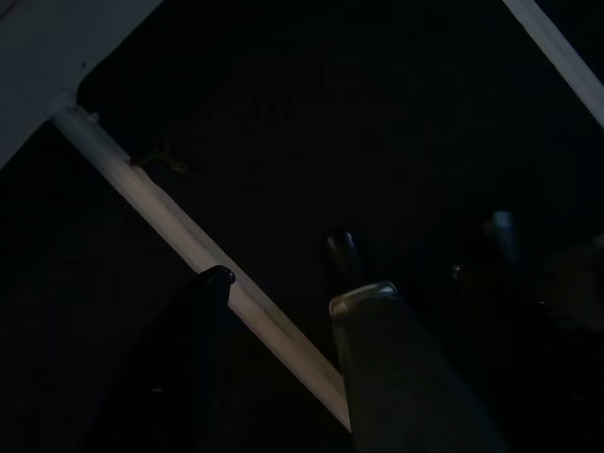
**Question:** So how far away from us is the spot at pixel (x=306, y=238) in this picture (centimetres)? Return JSON.
**Answer:** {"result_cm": 68.8}

**Question:** What's the distance from my viewpoint to the dark mat seen at (x=377, y=112) (centimetres)? Return JSON.
**Answer:** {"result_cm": 66.7}

**Question:** Taking depth into account, what's the distance between the spot at pixel (x=154, y=134) and the spot at pixel (x=378, y=212) (centimetres)? Return JSON.
**Answer:** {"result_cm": 42.1}

**Question:** depth of the spot at pixel (x=250, y=109)
[centimetres] Return JSON.
**Answer:** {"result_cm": 67.2}

